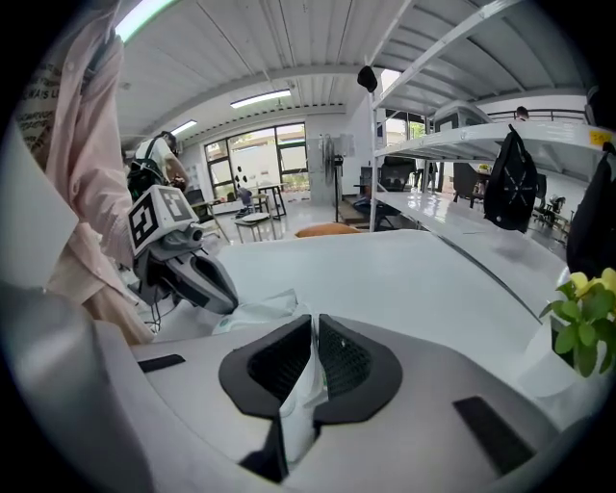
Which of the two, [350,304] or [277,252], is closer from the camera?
[350,304]

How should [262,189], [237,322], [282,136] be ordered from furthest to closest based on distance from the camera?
[282,136], [262,189], [237,322]

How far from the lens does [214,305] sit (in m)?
0.153

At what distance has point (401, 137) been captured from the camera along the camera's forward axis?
3.203m

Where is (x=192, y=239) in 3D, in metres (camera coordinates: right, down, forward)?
(-0.174, -0.008, 0.171)

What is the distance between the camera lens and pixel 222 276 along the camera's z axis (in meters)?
0.194

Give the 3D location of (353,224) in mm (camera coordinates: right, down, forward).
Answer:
(641, -334, 2363)

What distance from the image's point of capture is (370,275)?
265 millimetres

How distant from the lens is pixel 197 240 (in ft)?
0.597

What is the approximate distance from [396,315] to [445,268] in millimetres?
185

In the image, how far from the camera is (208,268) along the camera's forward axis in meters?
0.195

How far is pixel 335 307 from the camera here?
0.209 meters

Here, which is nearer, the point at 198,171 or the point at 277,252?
the point at 277,252

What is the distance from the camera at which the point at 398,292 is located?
219 millimetres

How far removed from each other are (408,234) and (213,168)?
533.8 centimetres

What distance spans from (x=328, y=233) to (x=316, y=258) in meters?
0.929

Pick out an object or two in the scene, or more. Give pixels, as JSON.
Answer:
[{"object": "pack", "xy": [252, 311]}]

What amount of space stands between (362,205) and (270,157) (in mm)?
3414
